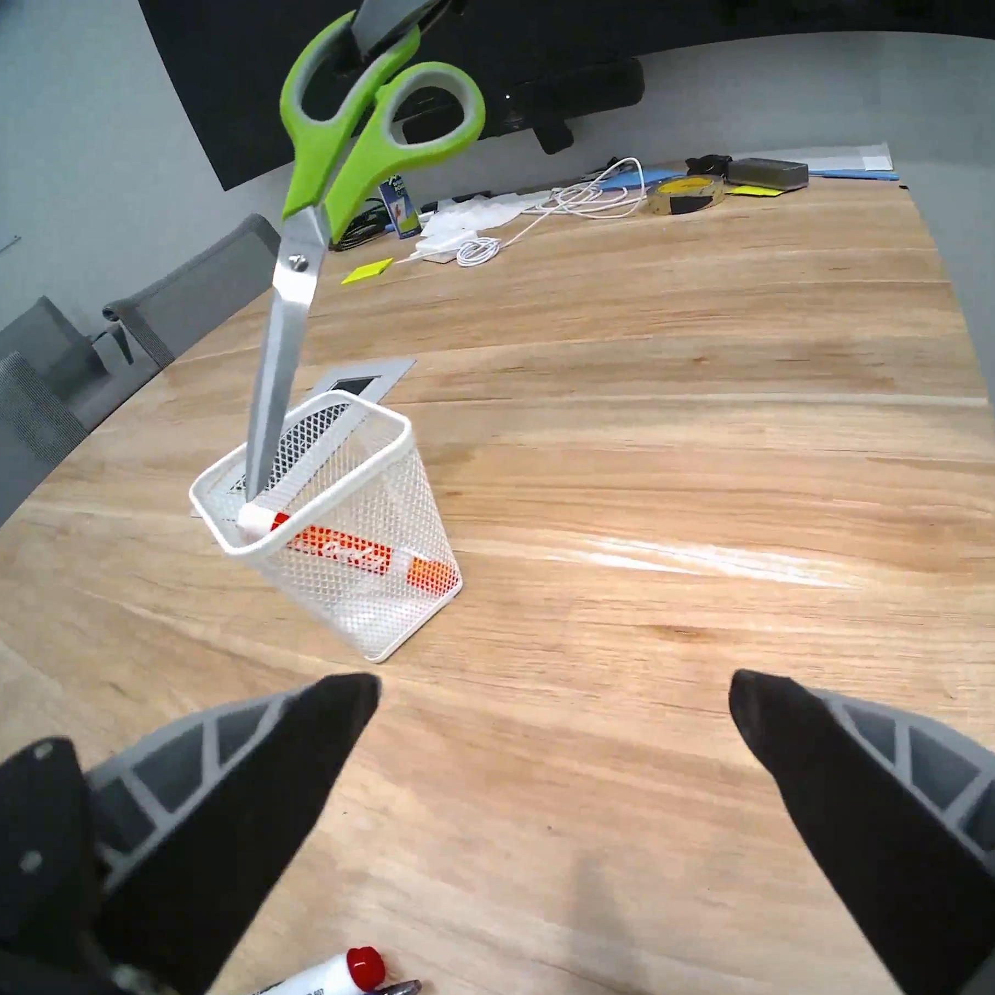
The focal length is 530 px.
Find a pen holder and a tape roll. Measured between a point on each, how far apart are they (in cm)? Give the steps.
Pen holder: pixel (344, 529), depth ≈ 23.0 cm
Tape roll: pixel (685, 194), depth ≈ 70.3 cm
Gap in the image plane ≈ 55.1 cm
Depth gap = 70.3 − 23.0 = 47.3 cm
Straight-line distance = √(gap in the image plane² + depth gap²) = √(55.1² + 47.3²) = 72.6 cm
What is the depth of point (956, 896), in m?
0.052
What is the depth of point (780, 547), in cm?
27.9
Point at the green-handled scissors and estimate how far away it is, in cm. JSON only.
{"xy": [320, 209], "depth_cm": 18.1}
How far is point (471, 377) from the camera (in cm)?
50.1
